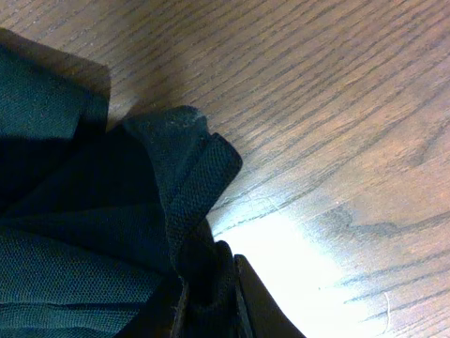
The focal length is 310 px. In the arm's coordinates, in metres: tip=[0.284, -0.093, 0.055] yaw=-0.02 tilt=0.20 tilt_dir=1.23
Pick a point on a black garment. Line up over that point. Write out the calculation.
Black garment: at (27, 189)
Where the gripper would land: (210, 279)
Gap right in the image ≈ -0.090 m
Gap up in the image ≈ 0.009 m
Image right, in the arm's axes = (cos(yaw), sin(yaw)) = (cos(-0.02), sin(-0.02)) = (1.000, -0.020)
Image up, in the arm's axes = (-sin(yaw), cos(yaw)) = (0.020, 1.000)
Move = gap right × image right + gap up × image up = -0.090 × (1.000, -0.020) + 0.009 × (0.020, 1.000) = (-0.090, 0.011) m
Target = tip + move = (0.284, -0.093) + (-0.090, 0.011) = (0.194, -0.082) m
Distance to move = √((-0.090)² + 0.011²) = 0.091 m
Already lined up (within 0.02 m)? 0.091 ≥ 0.02, so no
